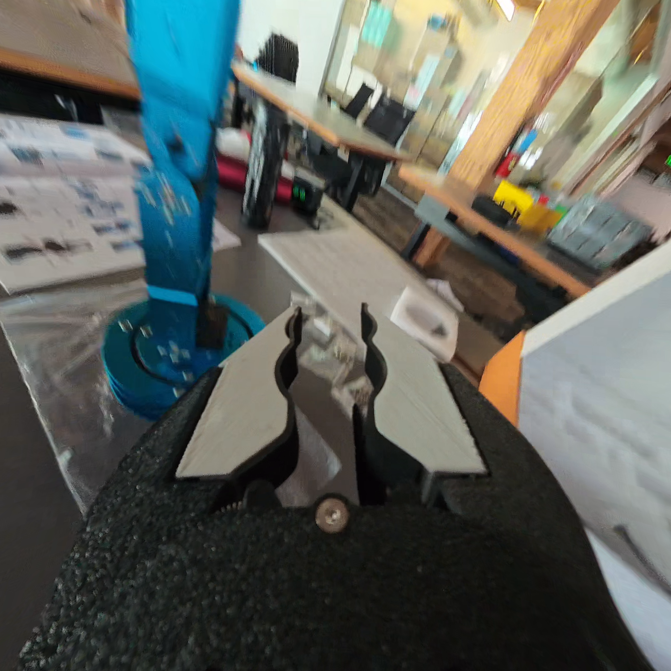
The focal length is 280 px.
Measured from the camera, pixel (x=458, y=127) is 11.6 ft away.
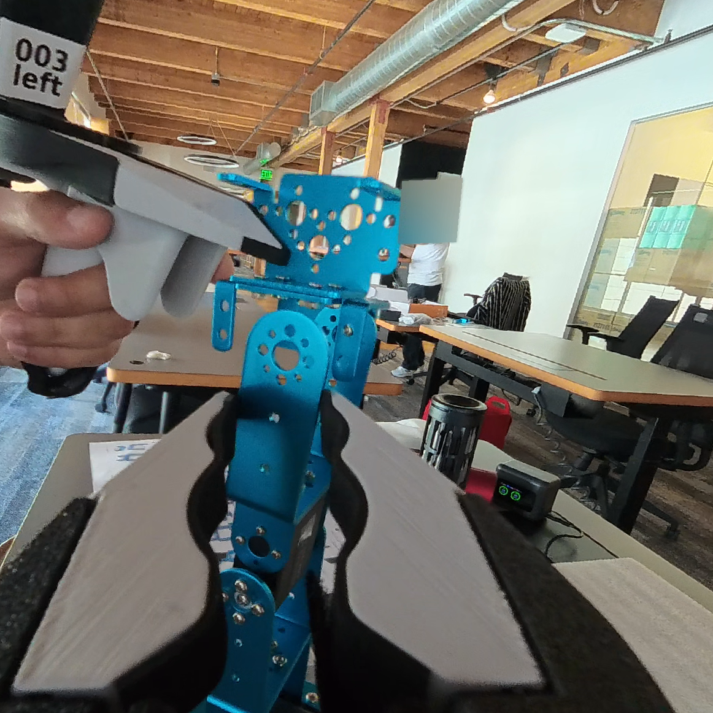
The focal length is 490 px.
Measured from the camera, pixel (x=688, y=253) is 15.5 ft away.
